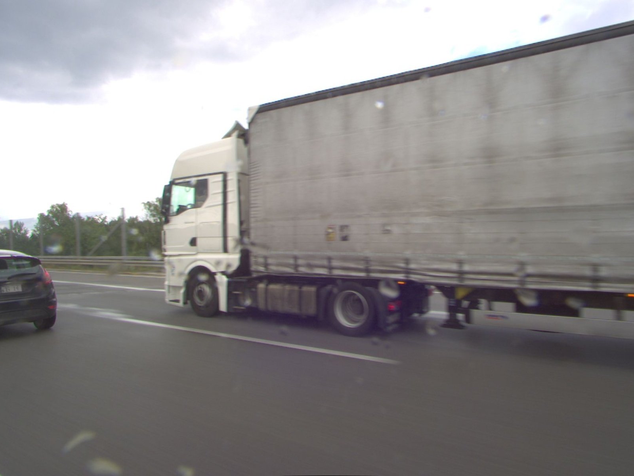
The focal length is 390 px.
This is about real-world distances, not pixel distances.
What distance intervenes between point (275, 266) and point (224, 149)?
2633 millimetres

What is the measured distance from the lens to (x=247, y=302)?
7681 millimetres

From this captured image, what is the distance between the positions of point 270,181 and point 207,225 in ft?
5.59

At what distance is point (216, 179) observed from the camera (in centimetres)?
821

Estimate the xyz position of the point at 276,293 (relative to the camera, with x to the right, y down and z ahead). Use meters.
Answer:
(-0.77, 1.01, 7.42)

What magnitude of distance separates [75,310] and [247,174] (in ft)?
12.1

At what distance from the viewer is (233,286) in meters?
7.90

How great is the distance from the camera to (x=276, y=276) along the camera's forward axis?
849 centimetres

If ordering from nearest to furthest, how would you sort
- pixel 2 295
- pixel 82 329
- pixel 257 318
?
pixel 2 295 < pixel 82 329 < pixel 257 318

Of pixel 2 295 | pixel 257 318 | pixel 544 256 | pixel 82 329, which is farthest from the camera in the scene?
pixel 257 318

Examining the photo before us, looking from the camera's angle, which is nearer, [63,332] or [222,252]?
[63,332]

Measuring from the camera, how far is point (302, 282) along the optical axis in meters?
6.93

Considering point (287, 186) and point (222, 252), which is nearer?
point (287, 186)

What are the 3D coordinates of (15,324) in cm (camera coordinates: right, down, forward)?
(-418, 116, 548)

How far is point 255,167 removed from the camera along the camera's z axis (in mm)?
7609

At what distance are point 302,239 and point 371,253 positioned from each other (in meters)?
1.34

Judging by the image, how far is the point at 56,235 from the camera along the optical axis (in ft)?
195

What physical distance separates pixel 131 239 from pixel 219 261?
159 feet

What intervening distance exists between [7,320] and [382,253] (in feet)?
17.6

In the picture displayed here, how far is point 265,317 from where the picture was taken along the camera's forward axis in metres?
7.67

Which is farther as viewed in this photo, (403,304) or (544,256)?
(403,304)

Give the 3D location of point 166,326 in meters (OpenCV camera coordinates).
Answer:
(-2.87, 1.62, 7.47)

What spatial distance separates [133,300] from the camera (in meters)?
11.2
